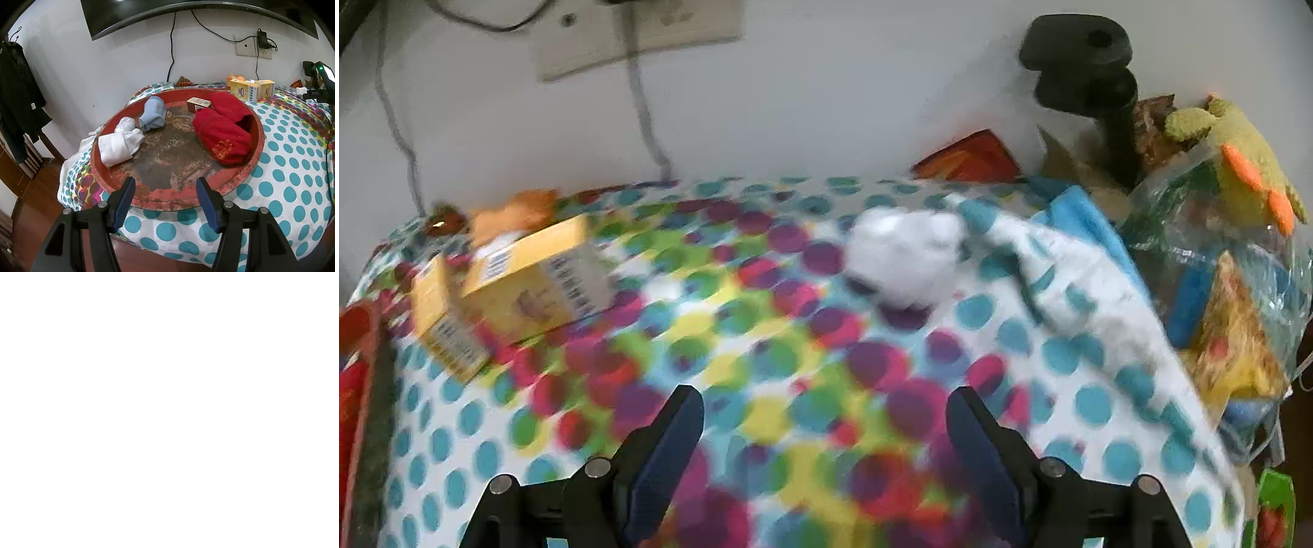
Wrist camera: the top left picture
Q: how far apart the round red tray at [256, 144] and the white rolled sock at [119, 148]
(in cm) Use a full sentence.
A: Measured point to point, the round red tray at [256, 144] and the white rolled sock at [119, 148] are 21.2 centimeters apart.
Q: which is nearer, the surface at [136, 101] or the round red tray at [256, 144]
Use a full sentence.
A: In the comparison between the surface at [136, 101] and the round red tray at [256, 144], the closer to the camera is the round red tray at [256, 144].
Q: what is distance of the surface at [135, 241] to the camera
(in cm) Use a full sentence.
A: Relative to the camera, the surface at [135, 241] sits at a depth of 13.0 centimeters.
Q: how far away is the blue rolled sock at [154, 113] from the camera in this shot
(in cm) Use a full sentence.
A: The camera is separated from the blue rolled sock at [154, 113] by 25.6 centimeters.
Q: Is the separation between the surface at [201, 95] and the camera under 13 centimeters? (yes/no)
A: no
